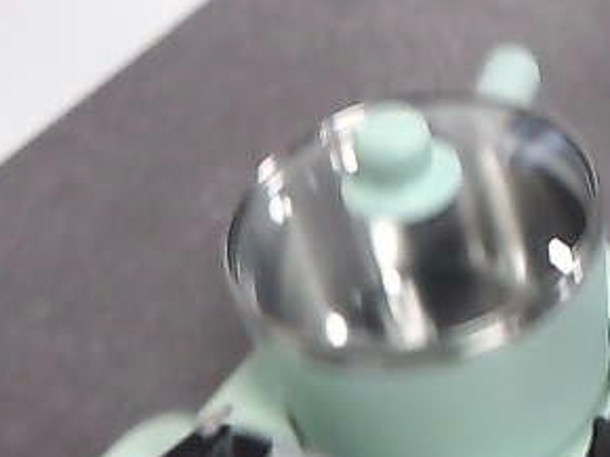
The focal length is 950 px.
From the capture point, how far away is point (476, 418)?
1.164 ft

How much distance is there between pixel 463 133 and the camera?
1.432ft

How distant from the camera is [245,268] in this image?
39.9 cm

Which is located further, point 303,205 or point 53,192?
point 53,192

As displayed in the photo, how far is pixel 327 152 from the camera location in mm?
433

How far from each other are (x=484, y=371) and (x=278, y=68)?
1.653ft

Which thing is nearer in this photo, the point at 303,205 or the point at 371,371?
the point at 371,371

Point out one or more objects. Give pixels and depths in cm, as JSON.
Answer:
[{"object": "steamer", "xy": [440, 386], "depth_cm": 34.2}]

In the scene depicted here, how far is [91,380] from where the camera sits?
1.911 feet

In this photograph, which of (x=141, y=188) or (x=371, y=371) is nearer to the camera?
(x=371, y=371)

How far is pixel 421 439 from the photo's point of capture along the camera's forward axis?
36.4cm

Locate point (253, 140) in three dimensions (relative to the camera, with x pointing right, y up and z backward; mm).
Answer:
(-39, 67, -732)

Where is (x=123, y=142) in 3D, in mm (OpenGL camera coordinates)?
(-142, 68, -775)

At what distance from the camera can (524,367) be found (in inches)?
13.67

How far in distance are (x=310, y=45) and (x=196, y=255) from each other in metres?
0.26

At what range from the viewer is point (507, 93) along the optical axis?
49.0 centimetres

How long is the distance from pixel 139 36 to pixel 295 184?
19.78 inches

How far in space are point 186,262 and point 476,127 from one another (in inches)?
10.60
